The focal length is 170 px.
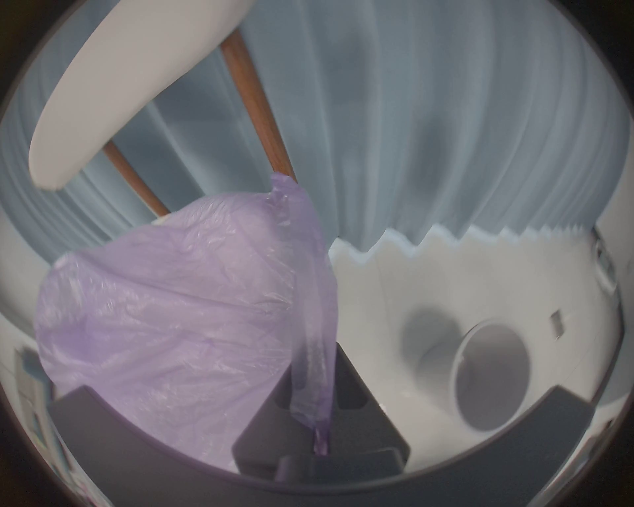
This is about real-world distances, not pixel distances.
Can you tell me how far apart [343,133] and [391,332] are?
54.7cm

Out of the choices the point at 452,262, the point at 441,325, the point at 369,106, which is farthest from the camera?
the point at 452,262

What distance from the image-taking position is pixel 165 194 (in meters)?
0.350

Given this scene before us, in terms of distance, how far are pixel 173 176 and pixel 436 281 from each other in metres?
0.873

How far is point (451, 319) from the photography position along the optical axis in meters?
0.445

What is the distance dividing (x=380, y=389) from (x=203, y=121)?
78.8 centimetres

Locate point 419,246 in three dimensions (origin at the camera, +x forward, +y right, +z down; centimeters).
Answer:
(60.6, 40.0, -3.0)

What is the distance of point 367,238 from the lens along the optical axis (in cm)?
52.2

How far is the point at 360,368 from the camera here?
0.423 m

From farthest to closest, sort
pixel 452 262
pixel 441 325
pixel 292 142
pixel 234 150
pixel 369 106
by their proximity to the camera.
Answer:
1. pixel 452 262
2. pixel 441 325
3. pixel 234 150
4. pixel 292 142
5. pixel 369 106

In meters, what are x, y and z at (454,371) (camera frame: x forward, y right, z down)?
(0.202, 0.233, 0.199)

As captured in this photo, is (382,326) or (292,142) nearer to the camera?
(292,142)

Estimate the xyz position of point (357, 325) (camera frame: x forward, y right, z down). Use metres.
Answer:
(0.494, 0.125, 0.222)

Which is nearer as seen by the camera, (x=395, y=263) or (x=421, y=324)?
(x=421, y=324)

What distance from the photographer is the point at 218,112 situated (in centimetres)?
26.6

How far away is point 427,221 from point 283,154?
18.24 inches

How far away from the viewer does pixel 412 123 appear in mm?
309

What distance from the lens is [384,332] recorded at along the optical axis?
18.50 inches

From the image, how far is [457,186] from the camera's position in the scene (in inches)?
17.38

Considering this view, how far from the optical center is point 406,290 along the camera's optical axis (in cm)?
52.8

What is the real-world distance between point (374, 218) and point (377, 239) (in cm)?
16.3

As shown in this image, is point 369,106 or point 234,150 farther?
point 234,150

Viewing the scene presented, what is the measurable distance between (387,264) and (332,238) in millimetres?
224
